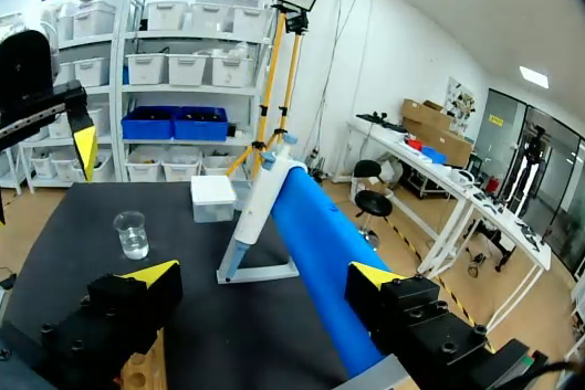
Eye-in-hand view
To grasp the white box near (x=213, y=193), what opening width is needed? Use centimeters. Close to 10.6 cm.
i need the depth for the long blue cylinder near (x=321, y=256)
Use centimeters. 18.3 cm from the camera.
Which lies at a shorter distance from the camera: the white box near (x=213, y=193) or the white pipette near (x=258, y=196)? It looks like the white pipette is nearer.
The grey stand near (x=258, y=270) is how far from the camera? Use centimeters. 43.5 cm from the camera.
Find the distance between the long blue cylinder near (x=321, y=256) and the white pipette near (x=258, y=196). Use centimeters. Approximately 11.0 cm.
